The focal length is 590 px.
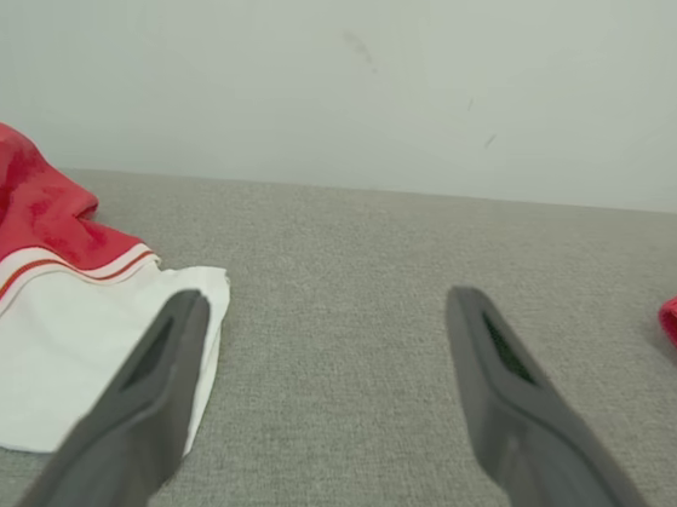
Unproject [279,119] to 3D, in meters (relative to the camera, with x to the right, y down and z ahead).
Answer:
(-0.062, -0.141, 0.623)

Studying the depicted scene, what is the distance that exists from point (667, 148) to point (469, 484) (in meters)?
0.624

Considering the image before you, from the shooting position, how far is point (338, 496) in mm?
212

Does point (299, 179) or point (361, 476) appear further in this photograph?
point (299, 179)

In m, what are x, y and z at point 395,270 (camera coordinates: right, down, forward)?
(0.033, 0.010, 0.348)

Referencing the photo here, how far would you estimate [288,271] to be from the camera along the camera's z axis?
1.076 ft

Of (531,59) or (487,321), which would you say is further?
(531,59)

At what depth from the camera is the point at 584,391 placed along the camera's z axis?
10.91 inches

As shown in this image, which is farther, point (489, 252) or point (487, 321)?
point (489, 252)

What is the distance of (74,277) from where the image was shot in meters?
0.265

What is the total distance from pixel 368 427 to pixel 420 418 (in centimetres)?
2.4

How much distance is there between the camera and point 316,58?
600mm

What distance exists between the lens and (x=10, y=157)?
0.934 feet

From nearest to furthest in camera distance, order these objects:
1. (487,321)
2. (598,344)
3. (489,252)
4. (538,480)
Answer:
(538,480) < (487,321) < (598,344) < (489,252)

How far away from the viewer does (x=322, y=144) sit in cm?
64.4

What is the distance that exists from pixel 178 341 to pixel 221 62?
1.792 ft

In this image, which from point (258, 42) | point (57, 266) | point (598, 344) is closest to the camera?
point (57, 266)

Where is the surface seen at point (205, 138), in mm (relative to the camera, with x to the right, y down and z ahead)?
(-140, -121, 622)

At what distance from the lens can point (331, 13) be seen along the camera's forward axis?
582mm

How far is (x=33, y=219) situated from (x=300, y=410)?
162 millimetres

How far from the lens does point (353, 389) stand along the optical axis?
0.256 m

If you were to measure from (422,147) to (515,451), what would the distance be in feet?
1.982

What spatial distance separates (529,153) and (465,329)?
63.5 cm
